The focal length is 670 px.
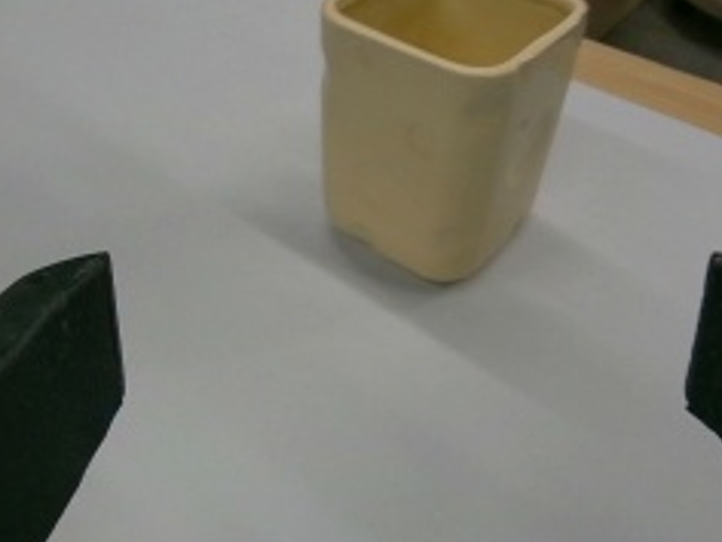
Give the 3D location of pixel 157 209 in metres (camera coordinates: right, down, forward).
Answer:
(-0.101, -0.031, 0.326)

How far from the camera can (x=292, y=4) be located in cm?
48.3

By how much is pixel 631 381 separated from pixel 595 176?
12.9cm

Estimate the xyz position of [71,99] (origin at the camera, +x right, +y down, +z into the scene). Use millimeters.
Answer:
(-174, -103, 391)

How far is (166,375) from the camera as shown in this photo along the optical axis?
0.261 m

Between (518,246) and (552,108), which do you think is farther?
(518,246)

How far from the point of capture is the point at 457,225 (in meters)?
0.263

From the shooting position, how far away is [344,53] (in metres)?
0.241

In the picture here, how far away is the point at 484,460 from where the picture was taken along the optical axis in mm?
241

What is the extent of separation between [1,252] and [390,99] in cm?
19.6

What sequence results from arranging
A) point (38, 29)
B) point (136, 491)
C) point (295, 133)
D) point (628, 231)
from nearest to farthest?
point (136, 491)
point (628, 231)
point (295, 133)
point (38, 29)

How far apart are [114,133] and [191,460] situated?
212 millimetres

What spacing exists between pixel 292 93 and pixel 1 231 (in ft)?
0.594

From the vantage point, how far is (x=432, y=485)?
233 millimetres

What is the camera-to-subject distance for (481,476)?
23.6 cm

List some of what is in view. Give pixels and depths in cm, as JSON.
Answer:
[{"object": "cup", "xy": [454, 117], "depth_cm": 22.6}]

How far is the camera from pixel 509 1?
270 millimetres

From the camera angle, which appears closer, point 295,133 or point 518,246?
point 518,246
